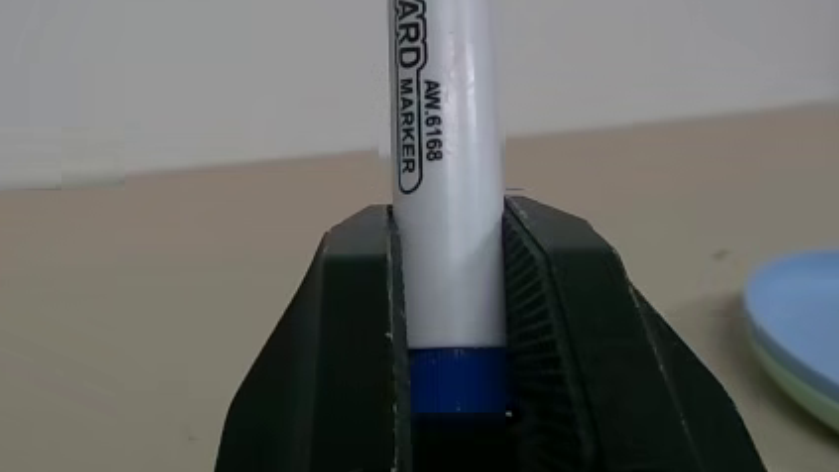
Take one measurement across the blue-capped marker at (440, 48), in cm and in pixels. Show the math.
True size ≈ 1.2 cm
Endpoints: (392, 49), (491, 47)
Size in the image = √((491 - 392)² + (49 - 47)²) = 99 px
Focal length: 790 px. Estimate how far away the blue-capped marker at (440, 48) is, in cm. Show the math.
Distance = focal length · true size / size in the image = 790 · 1.2 / 99 = 9.6 cm
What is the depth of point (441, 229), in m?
0.088
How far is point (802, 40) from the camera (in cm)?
83.5
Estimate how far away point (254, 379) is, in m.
0.067
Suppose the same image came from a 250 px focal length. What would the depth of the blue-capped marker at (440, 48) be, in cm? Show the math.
Distance = focal length · true size / size in the image = 250 · 1.2 / 99 = 3.0 cm
